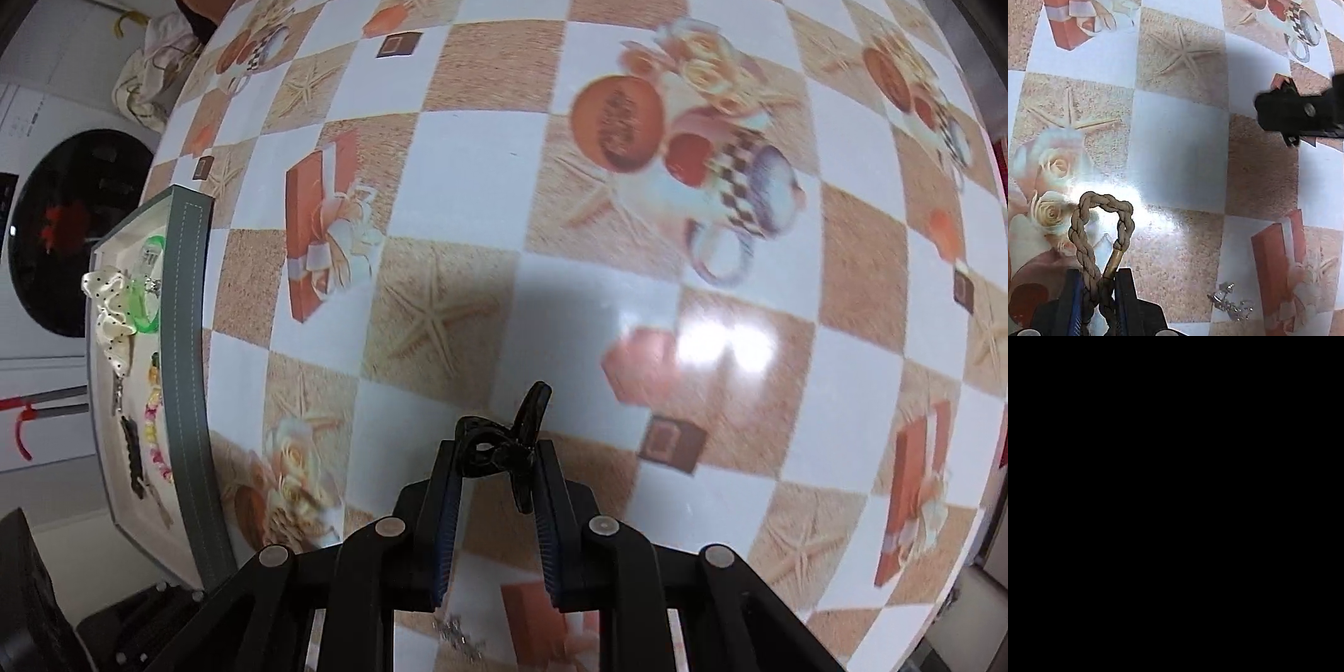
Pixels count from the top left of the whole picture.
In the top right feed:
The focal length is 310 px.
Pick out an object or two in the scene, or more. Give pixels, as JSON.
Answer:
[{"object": "braided brown rope bracelet", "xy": [1095, 237]}]

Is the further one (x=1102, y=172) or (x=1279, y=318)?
(x=1279, y=318)

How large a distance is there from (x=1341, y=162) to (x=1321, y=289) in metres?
0.106

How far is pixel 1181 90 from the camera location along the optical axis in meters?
0.188

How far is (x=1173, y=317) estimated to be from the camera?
162 mm

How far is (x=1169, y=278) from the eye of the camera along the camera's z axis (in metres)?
0.165

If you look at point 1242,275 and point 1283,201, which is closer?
point 1242,275

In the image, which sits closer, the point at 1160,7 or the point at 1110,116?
the point at 1110,116

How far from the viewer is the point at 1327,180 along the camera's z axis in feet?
0.755

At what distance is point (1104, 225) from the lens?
15.5 cm

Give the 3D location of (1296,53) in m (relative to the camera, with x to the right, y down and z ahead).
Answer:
(0.109, -0.099, 0.243)

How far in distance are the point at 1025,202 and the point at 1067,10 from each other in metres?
0.123

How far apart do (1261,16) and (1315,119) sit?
0.470ft

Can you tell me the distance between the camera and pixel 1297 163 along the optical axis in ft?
0.715

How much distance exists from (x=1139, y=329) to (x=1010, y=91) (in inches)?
5.43

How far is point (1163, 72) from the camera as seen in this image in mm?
185

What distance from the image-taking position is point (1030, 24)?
0.157 m

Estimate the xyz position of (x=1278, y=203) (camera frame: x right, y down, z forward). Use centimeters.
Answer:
(7.1, 2.3, 20.4)
